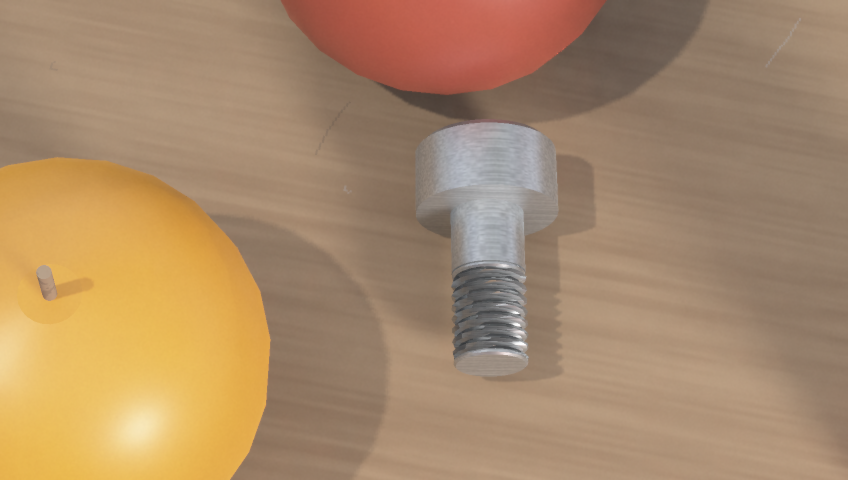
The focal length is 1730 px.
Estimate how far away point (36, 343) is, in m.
0.292
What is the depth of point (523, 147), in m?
0.360
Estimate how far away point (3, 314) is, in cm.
29.3
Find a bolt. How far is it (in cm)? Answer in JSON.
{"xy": [486, 229], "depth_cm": 35.9}
